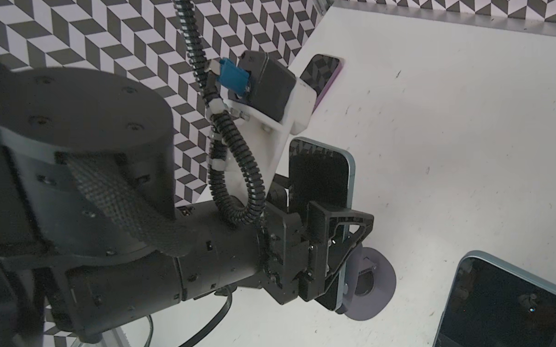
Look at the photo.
From where this photo was taken, how far away is the grey round-based phone stand at x=376, y=284 in mm? Number only.
344
what's the gap in depth from the spot at x=30, y=150 to the teal-edged phone at x=324, y=178
In mm, please. Number only.
117
I'm checking: the black stand at x=503, y=325 further than 70 mm from the camera?
Yes.
For this image, is the camera closer to the spot at x=130, y=28 or not, when compared with the spot at x=11, y=293?
No.
